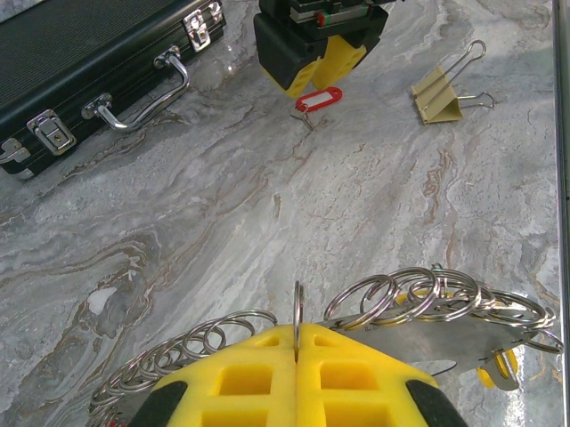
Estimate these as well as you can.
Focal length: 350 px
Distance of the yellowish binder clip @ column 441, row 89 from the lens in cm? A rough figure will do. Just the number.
30

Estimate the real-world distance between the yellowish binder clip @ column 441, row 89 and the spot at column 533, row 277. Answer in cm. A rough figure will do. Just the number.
17

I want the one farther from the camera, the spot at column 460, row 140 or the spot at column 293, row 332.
spot at column 460, row 140

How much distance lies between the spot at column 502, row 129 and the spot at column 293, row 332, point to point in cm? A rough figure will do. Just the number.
29

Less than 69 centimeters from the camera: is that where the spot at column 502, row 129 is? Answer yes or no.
yes

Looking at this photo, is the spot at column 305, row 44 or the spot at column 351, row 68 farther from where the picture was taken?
spot at column 351, row 68

